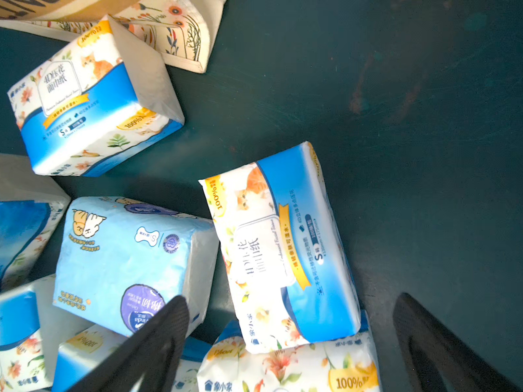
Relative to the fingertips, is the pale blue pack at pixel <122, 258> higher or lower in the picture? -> In the picture, the pale blue pack at pixel <122, 258> appears higher than the fingertips.
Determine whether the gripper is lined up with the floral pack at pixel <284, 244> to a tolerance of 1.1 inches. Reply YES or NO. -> YES
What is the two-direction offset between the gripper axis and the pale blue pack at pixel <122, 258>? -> The gripper should go 5.7 inches left and 2.0 inches down.
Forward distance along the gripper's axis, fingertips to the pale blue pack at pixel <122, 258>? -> 3.2 inches in the pointing direction.
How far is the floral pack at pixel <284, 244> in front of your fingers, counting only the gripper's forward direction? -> About 2.3 inches along the axis.
